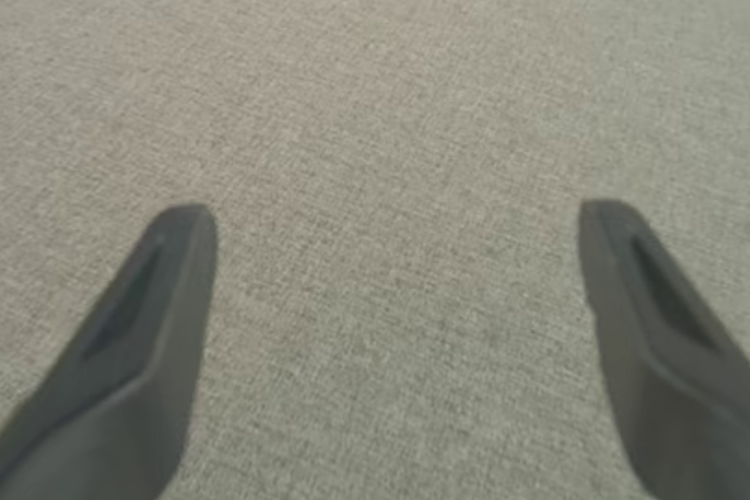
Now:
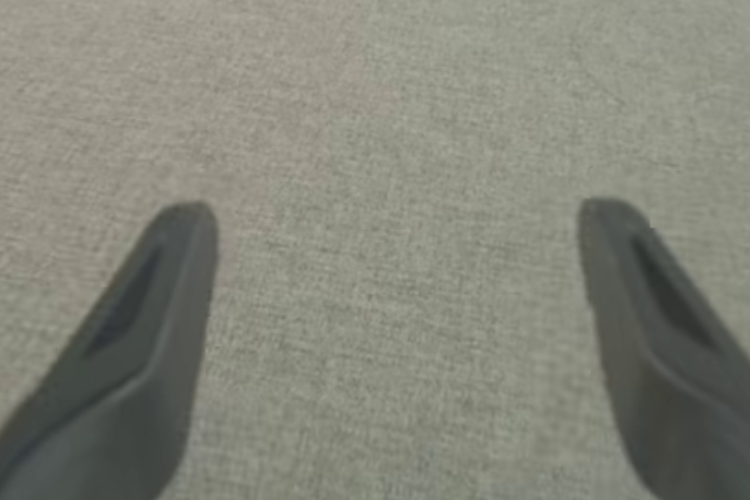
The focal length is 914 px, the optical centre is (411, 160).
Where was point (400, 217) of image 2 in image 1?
[663, 190]
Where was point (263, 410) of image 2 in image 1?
[568, 298]
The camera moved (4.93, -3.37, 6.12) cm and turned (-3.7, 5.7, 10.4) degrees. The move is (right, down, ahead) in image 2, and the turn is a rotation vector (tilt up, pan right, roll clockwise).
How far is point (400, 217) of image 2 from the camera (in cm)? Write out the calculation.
In image 1: (663, 190)
Lens distortion: small
Without the rotation = (663, 190) rotated by (3.7, -5.7, -10.4) degrees = (564, 94)
Shift in x = 564 - 400 = 164 px
Pixels from centre = 564 - 411 = 153 px
Depth = (focal length · move right - pixels from centre · move ahead) / shift = (914 · 4.93 - 153 · 6.12) / 164 = (4506.02 - 936.36) / 164 = 3569.66 / 164 = 21.8 cm
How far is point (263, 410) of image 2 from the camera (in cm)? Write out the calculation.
In image 1: (568, 298)
Lens distortion: small
Without the rotation = (568, 298) rotated by (3.7, -5.7, -10.4) degrees = (492, 215)
Shift in x = 492 - 263 = 229 px
Pixels from centre = 492 - 411 = 81 px
Depth = (focal length · move right - pixels from centre · move ahead) / shift = (914 · 4.93 - 81 · 6.12) / 229 = (4506.02 - 495.72) / 229 = 4010.3 / 229 = 17.5 cm
